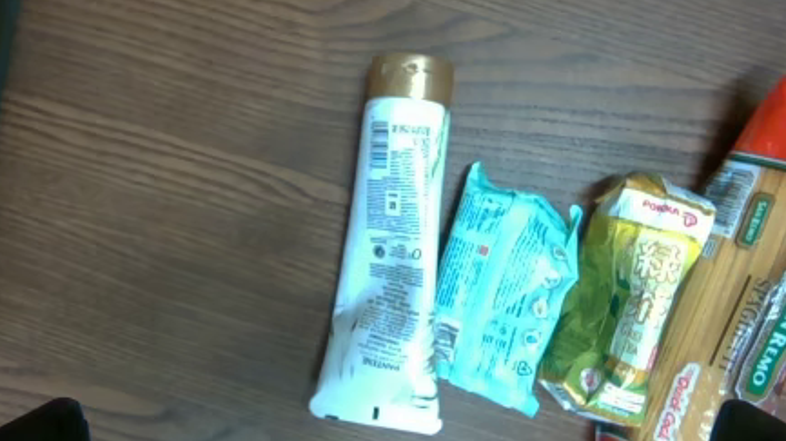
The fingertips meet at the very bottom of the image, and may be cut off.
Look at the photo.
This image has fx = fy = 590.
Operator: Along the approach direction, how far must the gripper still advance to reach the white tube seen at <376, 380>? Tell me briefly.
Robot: About 18.9 centimetres along the axis.
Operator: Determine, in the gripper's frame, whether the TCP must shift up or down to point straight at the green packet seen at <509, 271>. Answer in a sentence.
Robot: The gripper should go down.
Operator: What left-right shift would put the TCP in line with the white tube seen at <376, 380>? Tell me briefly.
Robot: Best guess: 0.7 centimetres to the left.
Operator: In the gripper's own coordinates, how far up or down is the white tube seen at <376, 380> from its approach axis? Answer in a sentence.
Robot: Shift 15.2 centimetres down.
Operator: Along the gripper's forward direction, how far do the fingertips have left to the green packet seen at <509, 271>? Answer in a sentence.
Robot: That'd be 22.3 centimetres.
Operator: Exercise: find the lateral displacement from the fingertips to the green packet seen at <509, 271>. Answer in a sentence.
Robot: It's 6.9 centimetres to the right.
